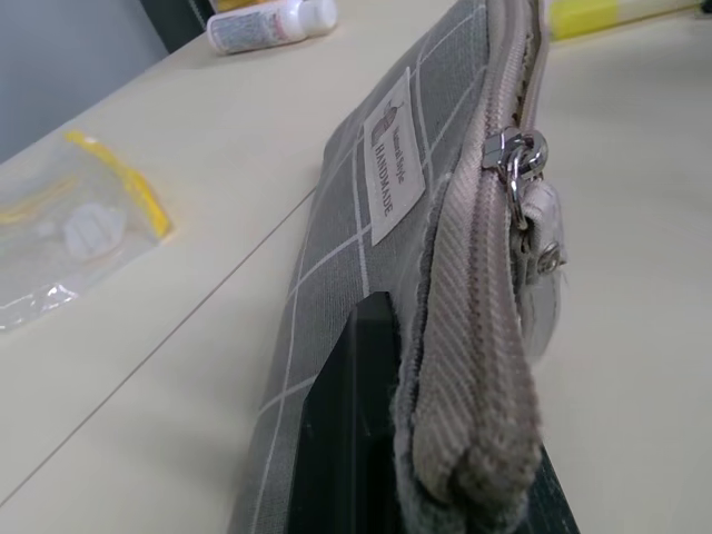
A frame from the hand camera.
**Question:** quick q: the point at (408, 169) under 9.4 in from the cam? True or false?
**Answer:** true

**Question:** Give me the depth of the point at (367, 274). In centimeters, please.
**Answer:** 11.6 cm

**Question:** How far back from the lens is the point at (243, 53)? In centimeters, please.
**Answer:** 47.1 cm

